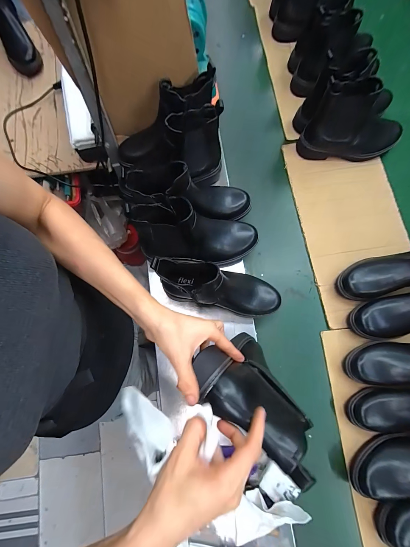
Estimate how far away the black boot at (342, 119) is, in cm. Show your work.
Endpoints: (299, 134), (401, 133)
Physical size ≈ 25.1 cm
Size in pixels = sqrt((401 - 299)^2 + (134 - 133)^2) = 102 px
Focal length ≈ 240 px
Distance = focal length * physical size / size in pixels = 240 * 25.1 / 102 = 59.1 cm
